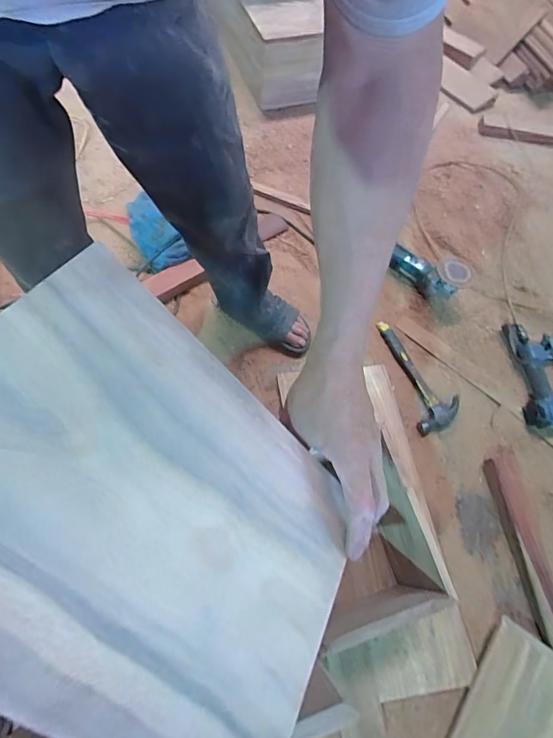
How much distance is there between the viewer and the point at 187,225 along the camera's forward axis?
682 millimetres

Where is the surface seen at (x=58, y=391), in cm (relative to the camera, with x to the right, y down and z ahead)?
(-11.9, 1.2, 22.0)

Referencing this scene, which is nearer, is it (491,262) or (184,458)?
(184,458)

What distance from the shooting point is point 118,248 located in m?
1.115

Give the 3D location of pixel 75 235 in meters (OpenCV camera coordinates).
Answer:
(-0.284, -0.189, 0.558)

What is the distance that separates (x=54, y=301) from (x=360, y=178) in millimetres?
228

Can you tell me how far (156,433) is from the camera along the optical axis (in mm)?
252

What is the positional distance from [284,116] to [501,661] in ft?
5.090

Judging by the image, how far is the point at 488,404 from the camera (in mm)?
973

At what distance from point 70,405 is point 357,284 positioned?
0.733 ft

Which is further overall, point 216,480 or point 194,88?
point 194,88

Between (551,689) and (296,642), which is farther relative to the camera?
(551,689)

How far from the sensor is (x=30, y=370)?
8.38 inches

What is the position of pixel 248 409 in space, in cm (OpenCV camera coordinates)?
(-2.1, 3.0, 30.3)

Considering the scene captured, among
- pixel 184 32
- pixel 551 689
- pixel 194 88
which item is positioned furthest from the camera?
pixel 551 689

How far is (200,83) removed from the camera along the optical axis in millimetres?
479

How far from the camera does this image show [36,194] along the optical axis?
0.481 metres

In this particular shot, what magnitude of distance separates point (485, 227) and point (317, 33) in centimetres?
80.0

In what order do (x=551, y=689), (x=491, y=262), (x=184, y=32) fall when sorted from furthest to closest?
(x=491, y=262)
(x=551, y=689)
(x=184, y=32)

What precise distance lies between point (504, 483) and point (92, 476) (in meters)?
0.898

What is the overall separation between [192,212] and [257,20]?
98.2cm

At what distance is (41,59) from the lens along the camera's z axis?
389mm

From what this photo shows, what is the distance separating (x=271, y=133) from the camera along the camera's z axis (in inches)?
51.67
